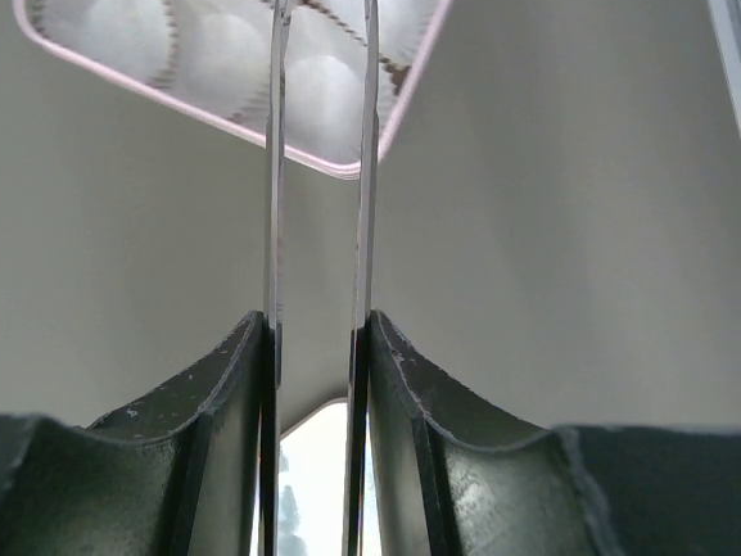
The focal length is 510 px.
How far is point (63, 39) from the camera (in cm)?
24.9
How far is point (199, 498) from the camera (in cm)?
5.9
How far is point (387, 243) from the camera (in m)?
0.280
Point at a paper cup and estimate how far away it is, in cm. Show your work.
Position in the image: (222, 26)
Edges: (177, 42), (269, 42)
Size in the image = 269 - 177 = 92 px
Actual size ~ 4.7 cm
Depth = focal length * actual size / size in the image = 510 * 4.7 / 92 = 26.1 cm
